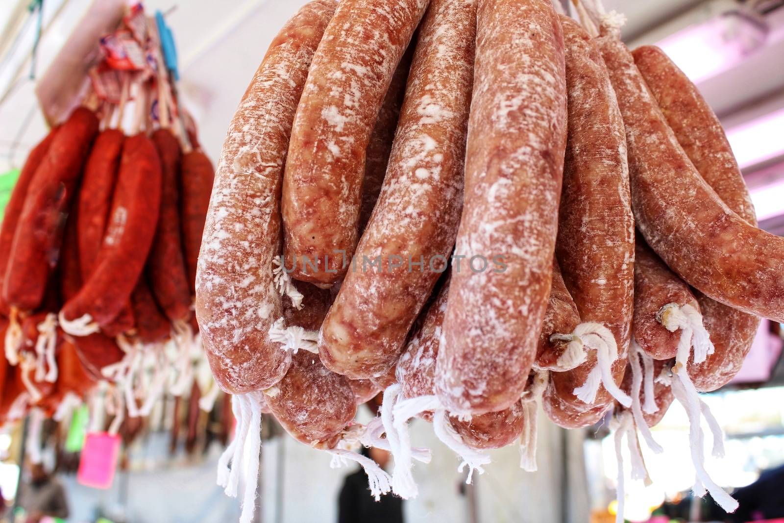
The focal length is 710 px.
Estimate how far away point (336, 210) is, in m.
0.298
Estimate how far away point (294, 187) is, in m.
0.297
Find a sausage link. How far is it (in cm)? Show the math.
Pixel: (594, 227)
Opposite edges: (575, 23), (594, 418)
Apparent size = √((594 - 575)² + (418 - 23)²) = 395 px
True size ≈ 17.1 cm
Distance from the camera = focal length · true size / apparent size = 710 · 17.1 / 395 = 30.7 cm
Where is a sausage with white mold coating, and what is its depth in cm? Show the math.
Pixel: (728, 189)
Opposite edges: (658, 48), (735, 372)
Apparent size = √((735 - 658)² + (372 - 48)²) = 333 px
True size ≈ 16.4 cm
Distance from the camera = focal length · true size / apparent size = 710 · 16.4 / 333 = 35.0 cm
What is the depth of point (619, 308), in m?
0.293
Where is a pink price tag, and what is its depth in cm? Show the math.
Pixel: (99, 460)
Opposite edges: (92, 486), (106, 433)
Apparent size = √((106 - 92)² + (486 - 433)²) = 55 px
True size ≈ 6.3 cm
Distance from the camera = focal length · true size / apparent size = 710 · 6.3 / 55 = 81.3 cm
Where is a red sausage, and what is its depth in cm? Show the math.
Pixel: (99, 211)
Opposite edges: (99, 135), (104, 333)
Apparent size = √((104 - 99)² + (333 - 135)²) = 198 px
True size ≈ 15.4 cm
Distance from the camera = focal length · true size / apparent size = 710 · 15.4 / 198 = 55.2 cm
